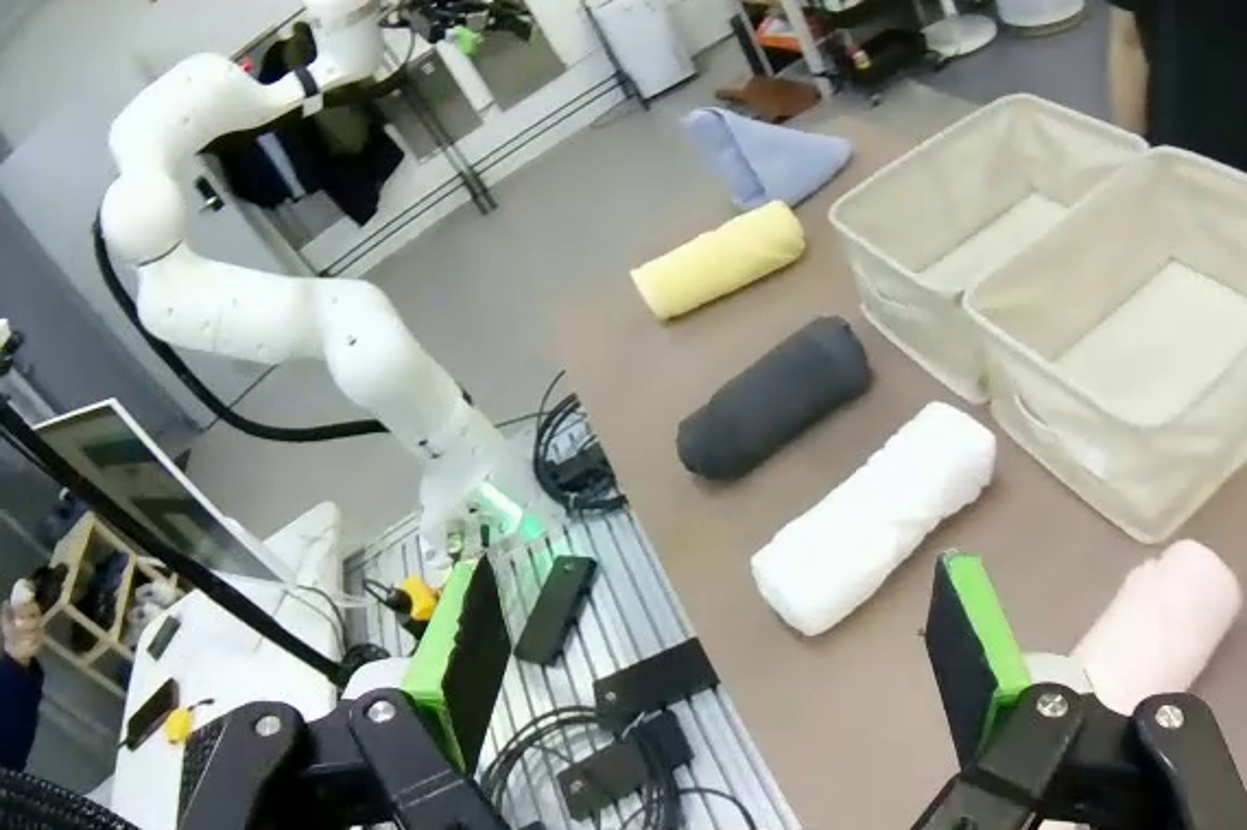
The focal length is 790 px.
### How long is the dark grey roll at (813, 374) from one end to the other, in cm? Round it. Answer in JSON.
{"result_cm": 21}

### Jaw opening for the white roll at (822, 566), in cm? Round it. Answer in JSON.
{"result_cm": 8}

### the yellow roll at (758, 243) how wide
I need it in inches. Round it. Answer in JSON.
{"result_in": 3}

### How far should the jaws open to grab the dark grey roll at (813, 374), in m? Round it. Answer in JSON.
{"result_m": 0.08}

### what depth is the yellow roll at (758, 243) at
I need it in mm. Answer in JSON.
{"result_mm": 963}

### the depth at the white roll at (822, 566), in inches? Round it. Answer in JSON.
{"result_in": 23}

